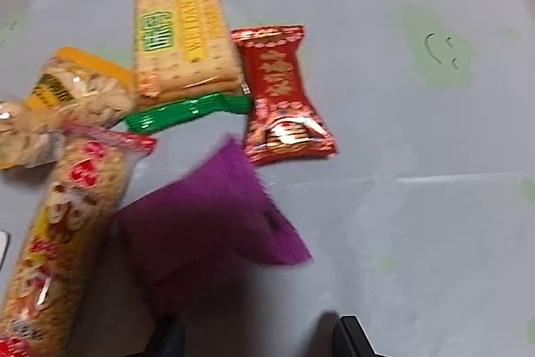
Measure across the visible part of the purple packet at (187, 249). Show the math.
True span: about 5.8 cm
Endpoints: (136, 282), (270, 197)
Apparent span = sqrt((270 - 136)^2 + (282 - 197)^2) = 159 px
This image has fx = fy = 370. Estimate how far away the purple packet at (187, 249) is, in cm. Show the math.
Distance = focal length * true span / apparent span = 370 * 5.8 / 159 = 13.5 cm
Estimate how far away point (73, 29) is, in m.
0.201
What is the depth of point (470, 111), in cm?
15.1
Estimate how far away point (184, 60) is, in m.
0.156
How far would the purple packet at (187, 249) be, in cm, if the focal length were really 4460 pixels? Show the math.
Distance = focal length * true span / apparent span = 4460 * 5.8 / 159 = 162.7 cm
